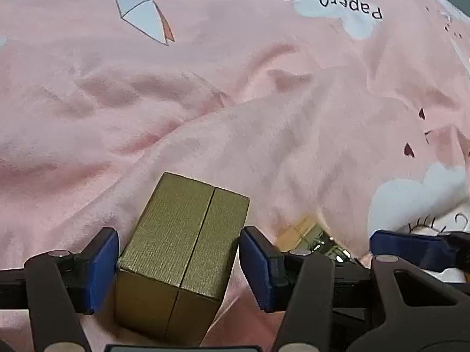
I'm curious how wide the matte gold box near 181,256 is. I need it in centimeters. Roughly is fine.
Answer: 4 centimeters
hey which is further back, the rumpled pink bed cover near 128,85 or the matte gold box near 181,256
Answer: the rumpled pink bed cover
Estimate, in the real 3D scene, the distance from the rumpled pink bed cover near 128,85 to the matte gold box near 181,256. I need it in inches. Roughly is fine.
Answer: 6 inches
